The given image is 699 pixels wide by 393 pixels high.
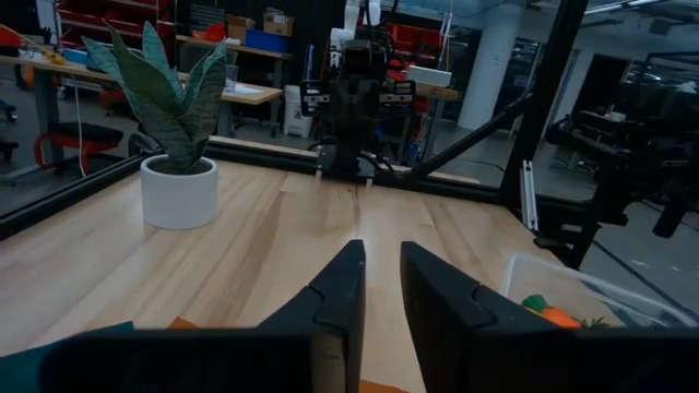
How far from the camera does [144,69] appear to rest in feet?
1.220

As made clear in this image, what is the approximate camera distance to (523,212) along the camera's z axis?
70.9 cm

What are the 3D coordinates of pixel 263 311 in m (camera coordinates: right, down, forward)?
(-0.087, 0.110, 0.348)

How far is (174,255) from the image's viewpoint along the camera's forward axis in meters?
0.407

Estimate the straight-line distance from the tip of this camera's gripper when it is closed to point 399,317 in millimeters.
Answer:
288

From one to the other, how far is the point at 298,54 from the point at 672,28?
16.410ft

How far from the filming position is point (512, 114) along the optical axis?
0.706 meters

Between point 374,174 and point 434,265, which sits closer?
point 434,265

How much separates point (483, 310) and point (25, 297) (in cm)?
40.7

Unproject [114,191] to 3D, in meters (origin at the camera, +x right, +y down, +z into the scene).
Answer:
(-0.360, -0.013, 0.530)

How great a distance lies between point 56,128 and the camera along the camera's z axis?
244.5 cm

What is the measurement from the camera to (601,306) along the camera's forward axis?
0.373 metres

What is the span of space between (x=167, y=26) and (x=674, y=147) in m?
4.669

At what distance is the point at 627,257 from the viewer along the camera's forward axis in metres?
2.806

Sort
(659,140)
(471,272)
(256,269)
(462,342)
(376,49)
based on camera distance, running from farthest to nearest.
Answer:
(659,140) > (376,49) > (471,272) > (256,269) > (462,342)

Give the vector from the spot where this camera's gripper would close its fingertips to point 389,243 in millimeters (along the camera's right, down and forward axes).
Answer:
(46, 46, 416)

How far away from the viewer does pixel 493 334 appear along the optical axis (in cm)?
5.5

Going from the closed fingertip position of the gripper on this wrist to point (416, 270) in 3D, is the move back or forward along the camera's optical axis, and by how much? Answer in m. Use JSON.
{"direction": "back", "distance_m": 0.023}

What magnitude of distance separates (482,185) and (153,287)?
2.281 ft

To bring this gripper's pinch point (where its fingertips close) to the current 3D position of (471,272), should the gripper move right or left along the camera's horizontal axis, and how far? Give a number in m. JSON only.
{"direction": "right", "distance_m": 0.155}

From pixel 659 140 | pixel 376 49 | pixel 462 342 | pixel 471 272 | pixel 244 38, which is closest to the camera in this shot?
pixel 462 342

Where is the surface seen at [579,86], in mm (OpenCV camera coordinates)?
(3351, -1670, 5154)

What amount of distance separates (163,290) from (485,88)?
585.2cm

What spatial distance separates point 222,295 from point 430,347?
0.324m

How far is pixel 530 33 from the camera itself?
5265 millimetres

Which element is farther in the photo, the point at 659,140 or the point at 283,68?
the point at 283,68

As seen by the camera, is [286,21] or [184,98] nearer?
[184,98]
